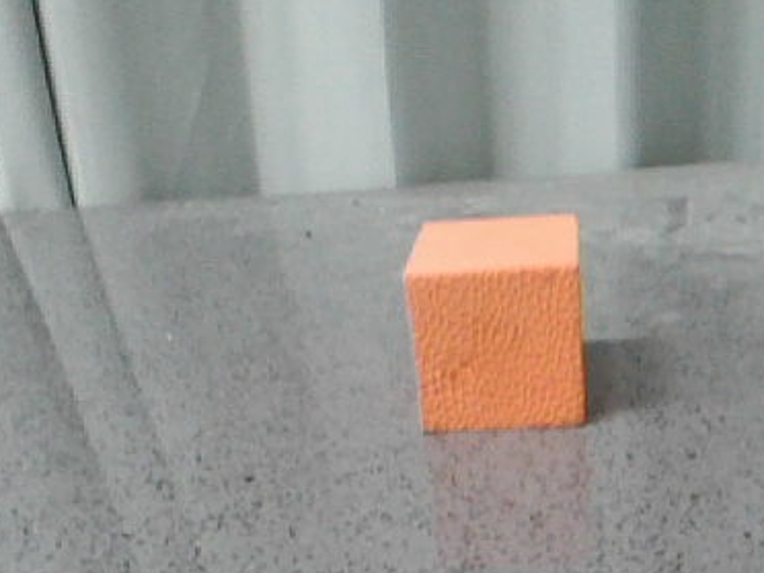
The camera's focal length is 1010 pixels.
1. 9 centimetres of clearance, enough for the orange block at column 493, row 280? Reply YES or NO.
YES
